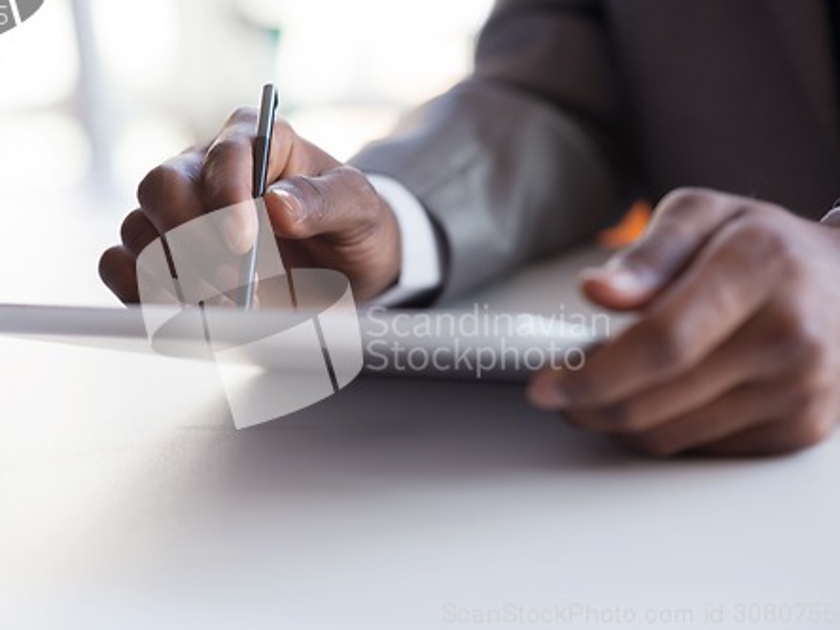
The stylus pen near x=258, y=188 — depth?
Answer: About 81.9 cm.
